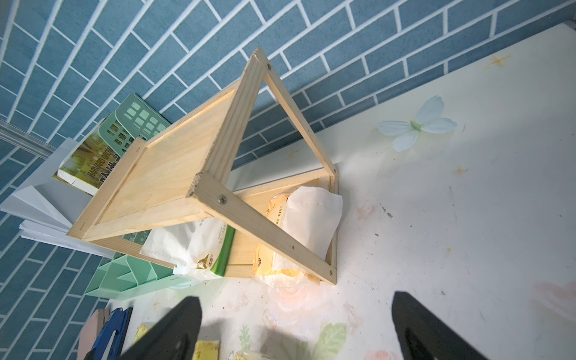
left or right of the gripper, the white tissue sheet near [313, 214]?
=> Hmm, right.
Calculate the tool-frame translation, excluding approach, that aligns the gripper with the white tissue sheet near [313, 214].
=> Move 2.9 centimetres to the right and 7.3 centimetres down.
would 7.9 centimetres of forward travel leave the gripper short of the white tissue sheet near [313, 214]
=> Yes
